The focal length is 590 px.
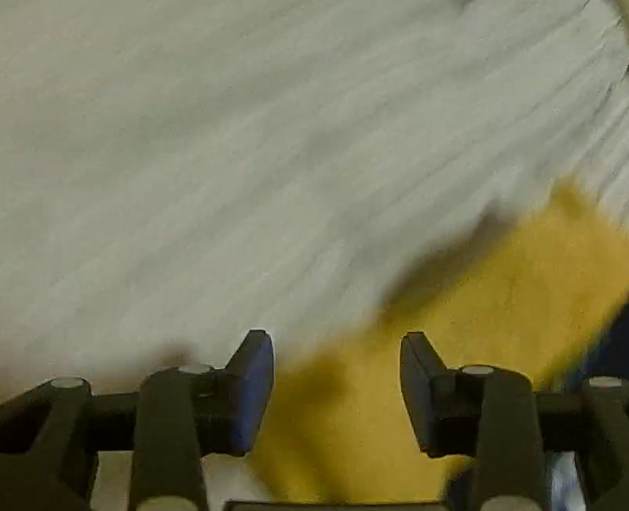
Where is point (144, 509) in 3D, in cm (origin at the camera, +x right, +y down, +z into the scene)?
(-2.1, 3.1, 6.5)

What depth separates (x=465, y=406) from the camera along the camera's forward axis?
0.099m

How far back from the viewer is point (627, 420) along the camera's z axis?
80 millimetres

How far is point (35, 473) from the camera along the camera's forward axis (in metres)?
0.068

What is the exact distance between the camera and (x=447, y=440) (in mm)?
99

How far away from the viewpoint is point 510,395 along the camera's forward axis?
9.3 centimetres

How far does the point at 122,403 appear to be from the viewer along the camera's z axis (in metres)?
0.096

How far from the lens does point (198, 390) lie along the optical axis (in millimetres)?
103

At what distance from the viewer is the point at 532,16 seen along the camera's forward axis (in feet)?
0.949

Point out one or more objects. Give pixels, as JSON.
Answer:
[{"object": "yellow cloth", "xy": [509, 298]}, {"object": "bedspread", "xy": [77, 94]}]
